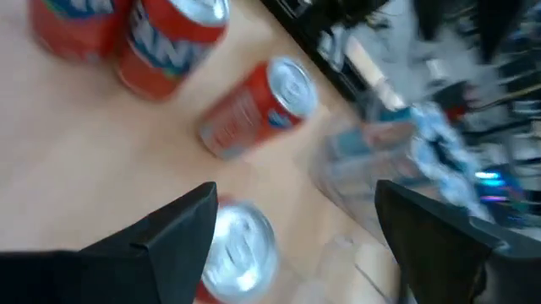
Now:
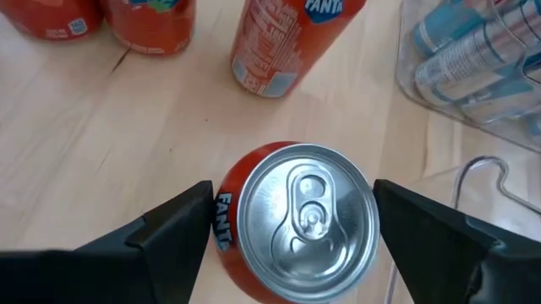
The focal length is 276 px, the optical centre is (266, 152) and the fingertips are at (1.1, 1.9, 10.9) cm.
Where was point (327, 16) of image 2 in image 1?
[279, 126]
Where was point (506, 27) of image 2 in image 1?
[379, 161]
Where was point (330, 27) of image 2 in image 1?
[278, 132]
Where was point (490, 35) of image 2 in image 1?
[370, 162]
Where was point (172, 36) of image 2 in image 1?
[162, 90]
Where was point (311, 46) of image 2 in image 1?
[263, 138]
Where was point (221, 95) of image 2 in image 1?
[183, 144]
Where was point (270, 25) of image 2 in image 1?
[241, 115]
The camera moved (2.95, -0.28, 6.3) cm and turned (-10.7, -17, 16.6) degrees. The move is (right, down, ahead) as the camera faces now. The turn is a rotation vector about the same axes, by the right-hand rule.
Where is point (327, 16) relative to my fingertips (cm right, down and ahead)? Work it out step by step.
Match in image 1: (279, 126)
Lens distortion: small
Corrected for the turn = (279, 126) rotated by (10.7, 17, -16.6) degrees = (349, 54)
Parallax in y = 54 − 16 = 38 px
Pixels from centre = 54 − 152 = -98 px
Depth = (focal length × move down − pixels from centre × move ahead) / parallax = (276 × (-0.28) − (-98) × 6.3) / 38 = (-77.28 − (-617.4)) / 38 = 540.12 / 38 = 14.2 cm
Right of the camera = (x − centre x) × depth / focal length = (327 − 266) × 14.2 / 276 = 3.1 cm
Down from the camera = (y − centre y) × depth / focal length = (16 − 152) × 14.2 / 276 = -7.0 cm
From the fingertips = (right, down, depth) − fingertips = (3.1, -7.0, 14.2) − (1.1, 1.9, 10.9) = (2.0, -8.9, 3.3) cm
Would the fingertips close on that exact spot? no
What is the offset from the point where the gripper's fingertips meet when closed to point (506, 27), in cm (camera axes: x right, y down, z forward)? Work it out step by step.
Match in image 1: (379, 161)
Lens distortion: small, but the parallax is too slight for a reliable depth
Estimated depth ≈ 21.1 cm
Right of the camera ≈ 18.6 cm
Down from the camera ≈ -9.6 cm
From the fingertips = (right, down, depth) − fingertips = (18.6, -9.6, 21.1) − (1.1, 1.9, 10.9) = (17.5, -11.5, 10.2) cm
Would the fingertips close on that exact spot? no
